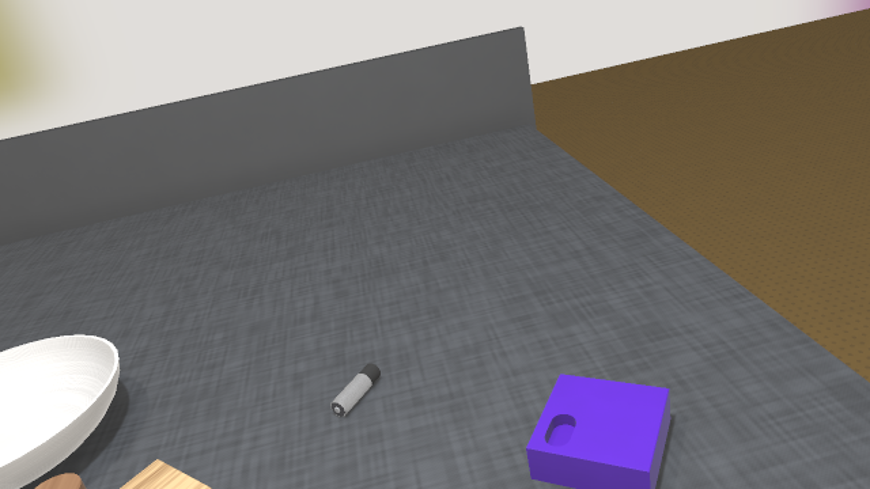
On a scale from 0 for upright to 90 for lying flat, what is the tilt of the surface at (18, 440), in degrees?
90 degrees.
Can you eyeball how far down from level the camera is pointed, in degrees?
25 degrees.
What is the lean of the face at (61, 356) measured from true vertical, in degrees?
30 degrees.
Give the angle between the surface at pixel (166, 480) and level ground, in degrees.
0 degrees.
